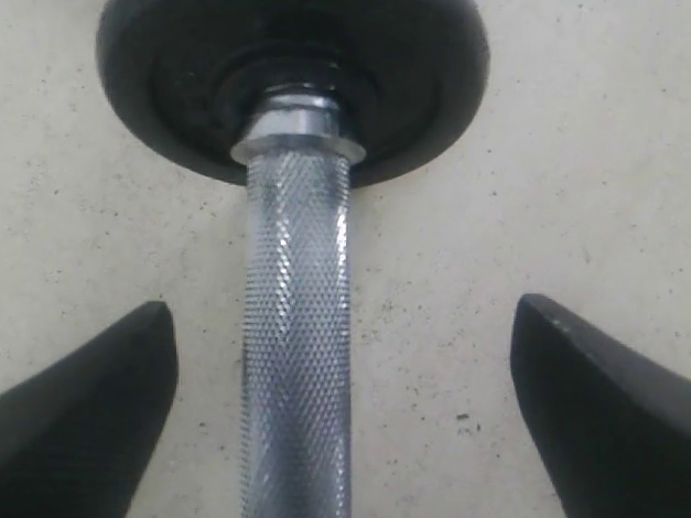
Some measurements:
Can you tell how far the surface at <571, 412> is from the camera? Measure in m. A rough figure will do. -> 0.10 m
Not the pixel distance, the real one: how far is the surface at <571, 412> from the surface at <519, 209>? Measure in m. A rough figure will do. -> 0.07 m
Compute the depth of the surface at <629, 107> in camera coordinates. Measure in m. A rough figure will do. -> 0.16 m
